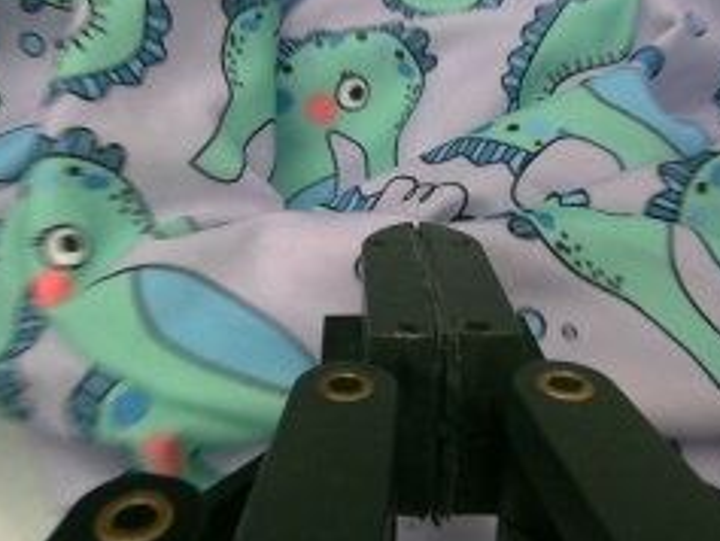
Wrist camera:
[request] Tell me how far into the scene the cloth seen at x=478, y=19 sits, measured from the camera. Report lengths in millimetres.
[reply] 173
[request] Any idea how far the cloth seen at x=478, y=19 is from pixel x=487, y=217? Report lengths in millimetres.
[reply] 82
[request] Let me know the depth of pixel x=353, y=16. Report lengths in millimetres.
[reply] 179
[request] Pixel x=284, y=463 — depth? Report lengths in millimetres.
[reply] 58
